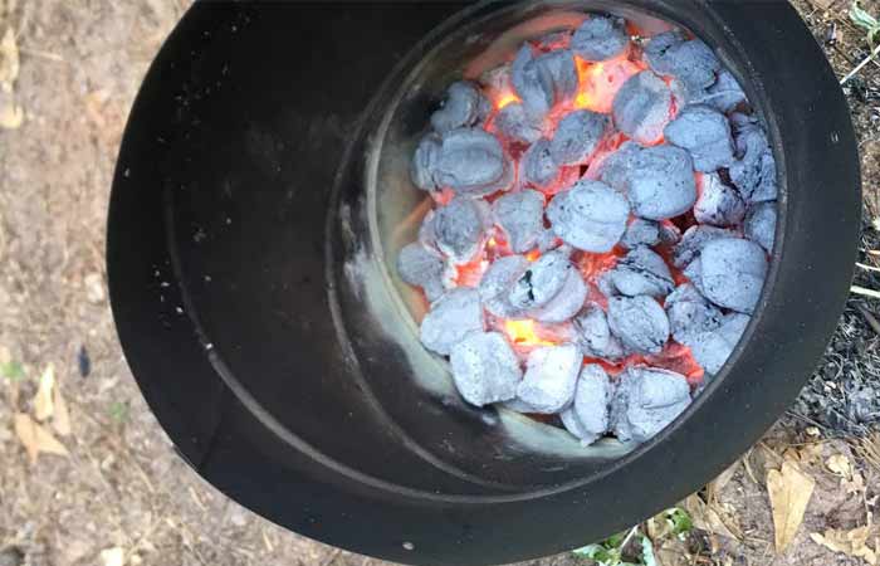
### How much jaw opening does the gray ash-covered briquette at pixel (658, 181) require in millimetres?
About 48 millimeters, judging by the image.

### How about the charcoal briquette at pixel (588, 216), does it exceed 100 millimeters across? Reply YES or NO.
NO

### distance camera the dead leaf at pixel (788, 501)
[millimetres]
It's 1034 millimeters away.

